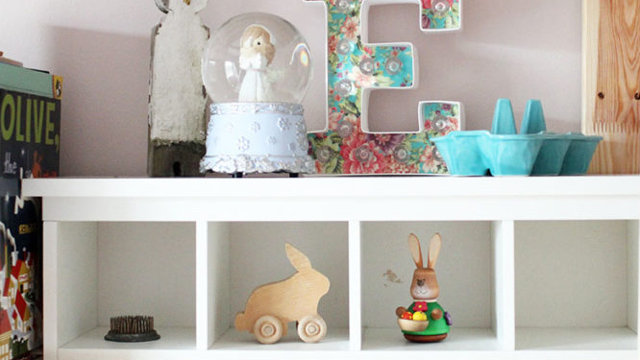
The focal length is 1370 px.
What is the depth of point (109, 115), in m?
1.296
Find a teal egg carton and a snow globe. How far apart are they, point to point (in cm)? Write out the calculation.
Teal egg carton: at (517, 146), depth ≈ 111.0 cm
Snow globe: at (257, 97), depth ≈ 117.9 cm
Gap in the image plane ≈ 21.8 cm
Depth gap = 117.9 - 111.0 = 6.9 cm
Distance = sqrt(gap in the image plane^2 + depth gap^2) = sqrt(21.8^2 + 6.9^2) = 22.9 cm
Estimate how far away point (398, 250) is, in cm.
126.9
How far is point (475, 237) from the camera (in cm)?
126.6
